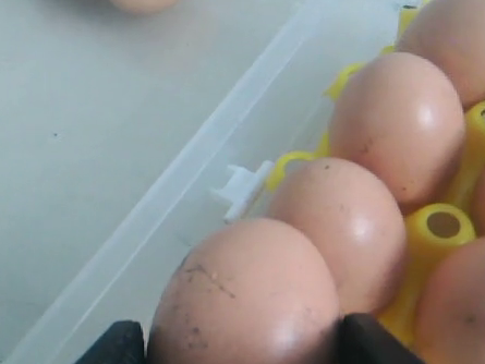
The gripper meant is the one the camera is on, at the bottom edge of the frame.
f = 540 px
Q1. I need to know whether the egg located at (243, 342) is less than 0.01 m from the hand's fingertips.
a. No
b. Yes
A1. a.

